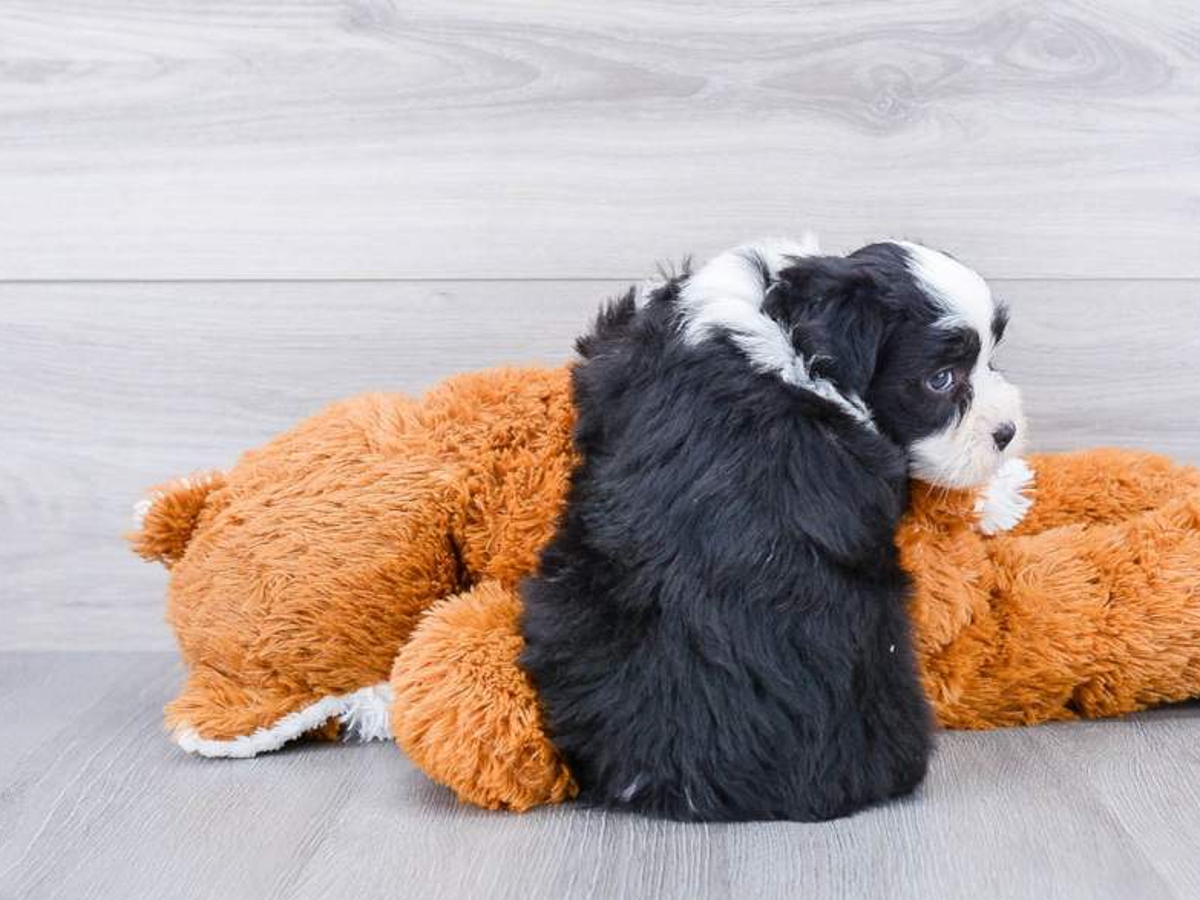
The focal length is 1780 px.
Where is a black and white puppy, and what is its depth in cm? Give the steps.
Position in the image: (760, 528)
Edges: (659, 813), (866, 247)
Span in pixels = √((866 − 659)² + (813 − 247)²) = 603 px
Real span ≈ 24.6 cm
Distance = focal length × real span ÷ span in pixels = 1780 × 24.6 ÷ 603 = 72.6 cm
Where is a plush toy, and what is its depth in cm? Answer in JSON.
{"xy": [478, 497], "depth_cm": 80.1}
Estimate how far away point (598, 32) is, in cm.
92.2
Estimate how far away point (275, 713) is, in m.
0.816
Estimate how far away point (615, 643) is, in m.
0.730
